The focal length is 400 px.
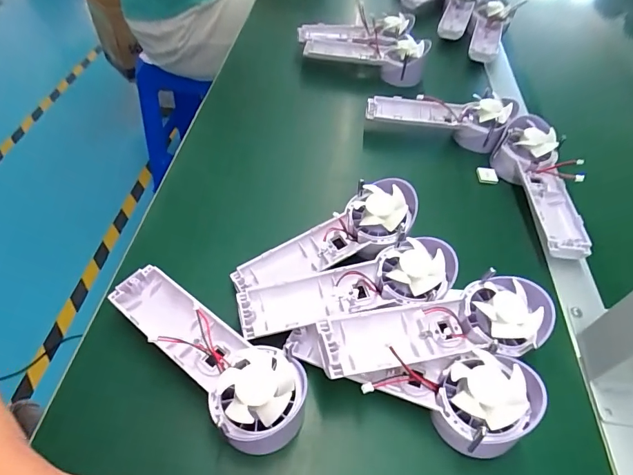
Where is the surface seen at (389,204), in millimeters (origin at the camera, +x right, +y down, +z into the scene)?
(66, -29, 362)

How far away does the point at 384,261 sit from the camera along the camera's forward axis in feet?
1.13

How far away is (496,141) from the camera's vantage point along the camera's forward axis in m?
0.48

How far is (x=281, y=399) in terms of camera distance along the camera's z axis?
0.25 meters

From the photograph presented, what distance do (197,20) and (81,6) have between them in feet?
4.81

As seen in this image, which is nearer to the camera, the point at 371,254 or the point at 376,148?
the point at 371,254

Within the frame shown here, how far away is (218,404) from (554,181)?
15.51 inches

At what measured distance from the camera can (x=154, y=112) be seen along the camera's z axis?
1.16 meters

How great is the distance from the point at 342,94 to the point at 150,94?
721 millimetres

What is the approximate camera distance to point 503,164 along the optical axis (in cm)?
45.7

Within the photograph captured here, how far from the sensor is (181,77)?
1.02m

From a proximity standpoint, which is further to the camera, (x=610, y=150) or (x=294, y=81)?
(x=610, y=150)

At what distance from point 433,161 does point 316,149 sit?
1.183ft

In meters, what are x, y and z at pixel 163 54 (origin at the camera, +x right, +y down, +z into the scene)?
(-0.351, -0.419, 0.927)

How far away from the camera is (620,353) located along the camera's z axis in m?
0.29

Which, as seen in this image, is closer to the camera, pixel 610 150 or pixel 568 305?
pixel 568 305

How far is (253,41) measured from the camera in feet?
2.53

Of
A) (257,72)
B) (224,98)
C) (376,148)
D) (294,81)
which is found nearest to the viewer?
(376,148)

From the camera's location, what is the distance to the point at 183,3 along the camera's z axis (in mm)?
785

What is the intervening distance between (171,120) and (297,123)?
2.965ft

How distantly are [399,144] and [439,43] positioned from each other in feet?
0.91

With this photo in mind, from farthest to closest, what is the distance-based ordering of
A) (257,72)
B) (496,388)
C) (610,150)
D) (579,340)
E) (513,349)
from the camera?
1. (610,150)
2. (257,72)
3. (579,340)
4. (513,349)
5. (496,388)

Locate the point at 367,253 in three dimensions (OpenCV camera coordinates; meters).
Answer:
(0.046, 0.015, 0.362)
